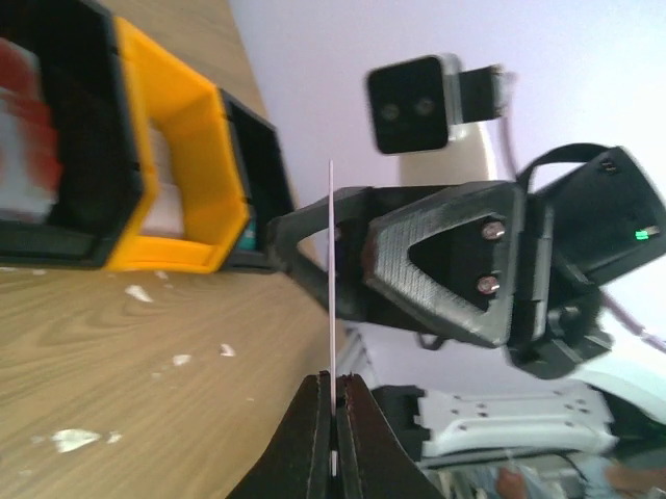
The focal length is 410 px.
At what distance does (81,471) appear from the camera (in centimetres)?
25.6

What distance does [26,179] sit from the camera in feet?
0.861

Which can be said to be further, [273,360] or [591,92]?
[591,92]

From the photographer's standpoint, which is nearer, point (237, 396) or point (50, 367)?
point (50, 367)

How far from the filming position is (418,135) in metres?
0.197

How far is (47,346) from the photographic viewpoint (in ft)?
0.850

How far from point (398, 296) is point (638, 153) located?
662 millimetres

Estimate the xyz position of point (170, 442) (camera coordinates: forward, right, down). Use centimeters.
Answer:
(32.5, -12.9, 15.1)

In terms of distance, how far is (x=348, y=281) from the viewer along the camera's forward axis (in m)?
0.188

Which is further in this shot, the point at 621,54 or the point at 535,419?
the point at 621,54

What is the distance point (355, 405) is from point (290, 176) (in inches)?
28.38

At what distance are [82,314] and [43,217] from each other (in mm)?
72

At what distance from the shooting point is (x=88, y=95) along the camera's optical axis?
28.5 cm

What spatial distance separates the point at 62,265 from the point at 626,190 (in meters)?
0.324

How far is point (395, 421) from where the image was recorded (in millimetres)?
441

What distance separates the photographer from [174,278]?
38.4cm

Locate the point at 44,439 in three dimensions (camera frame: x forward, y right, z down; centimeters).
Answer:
(24.2, -17.2, 11.1)
